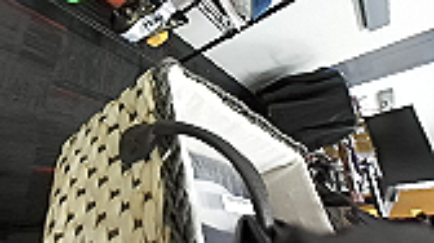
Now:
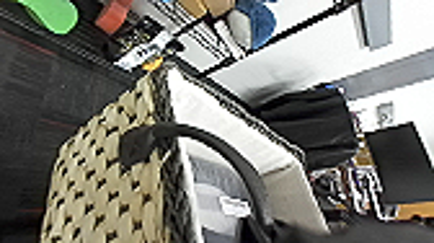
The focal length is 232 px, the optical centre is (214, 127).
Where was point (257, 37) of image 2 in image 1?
[257, 4]
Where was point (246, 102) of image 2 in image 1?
[247, 86]
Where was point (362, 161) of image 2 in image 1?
[362, 146]
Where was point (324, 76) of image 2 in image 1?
[323, 60]
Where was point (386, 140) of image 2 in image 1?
[385, 124]
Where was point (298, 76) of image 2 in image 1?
[298, 60]
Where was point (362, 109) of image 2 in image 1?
[363, 97]
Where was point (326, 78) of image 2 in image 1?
[326, 63]
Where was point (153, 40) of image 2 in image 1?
[158, 9]
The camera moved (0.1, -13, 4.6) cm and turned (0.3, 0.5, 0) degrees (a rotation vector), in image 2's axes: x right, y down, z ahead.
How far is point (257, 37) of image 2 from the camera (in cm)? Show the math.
Same point in image 1: (257, 4)
Lens distortion: small
Without the rotation = (257, 4) rotated by (-0.3, -0.5, 0) degrees = (255, 6)
Shift in y = 6 - 37 = -31 px
Pixels from centre = 6 - 127 = -121 px
Depth = (focal length * move down - pixels from centre * move ahead) / shift = (232 * (-13) - (-121) * 4.6) / (-31) = (-3016 - (-556.6)) / (-31) = -2459.4 / (-31) = 79.3 cm
